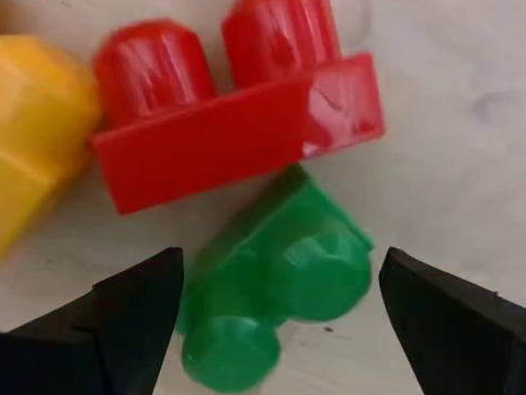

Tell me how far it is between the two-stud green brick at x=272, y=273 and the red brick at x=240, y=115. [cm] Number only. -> 4.1
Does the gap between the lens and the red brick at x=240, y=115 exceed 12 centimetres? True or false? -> false
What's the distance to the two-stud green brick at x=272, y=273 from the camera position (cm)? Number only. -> 9.2
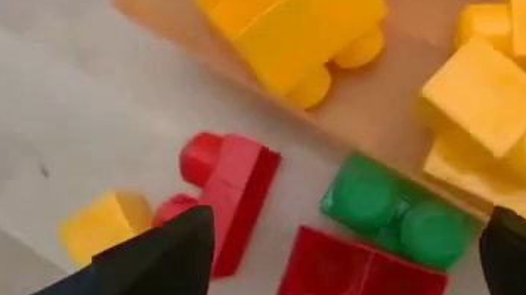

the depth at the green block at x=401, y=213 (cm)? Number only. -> 21.4
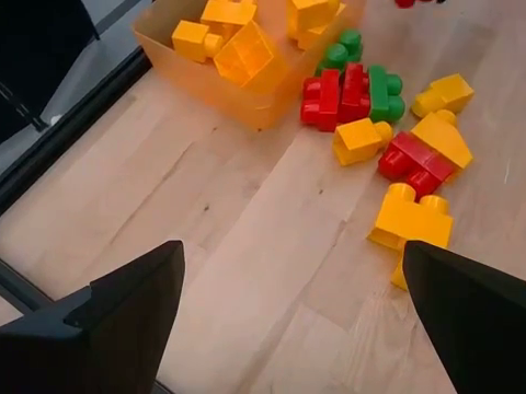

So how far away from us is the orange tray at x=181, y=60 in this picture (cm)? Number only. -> 36.5
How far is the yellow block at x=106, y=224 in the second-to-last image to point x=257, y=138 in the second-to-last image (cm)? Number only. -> 8.6
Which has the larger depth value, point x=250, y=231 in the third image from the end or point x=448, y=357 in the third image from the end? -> point x=250, y=231 in the third image from the end
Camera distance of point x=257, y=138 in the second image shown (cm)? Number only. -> 25.5
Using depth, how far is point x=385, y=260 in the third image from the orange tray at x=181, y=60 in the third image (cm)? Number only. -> 28.1
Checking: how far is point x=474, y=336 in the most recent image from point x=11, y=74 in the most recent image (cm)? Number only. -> 149.3
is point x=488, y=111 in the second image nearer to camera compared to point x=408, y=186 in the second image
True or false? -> true
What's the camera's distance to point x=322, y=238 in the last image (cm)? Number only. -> 33.5
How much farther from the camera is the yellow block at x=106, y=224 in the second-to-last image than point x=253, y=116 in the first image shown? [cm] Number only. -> 14.1
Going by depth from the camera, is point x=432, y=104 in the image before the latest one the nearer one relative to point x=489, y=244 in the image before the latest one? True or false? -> false
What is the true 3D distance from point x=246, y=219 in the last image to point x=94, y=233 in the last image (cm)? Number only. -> 14.9
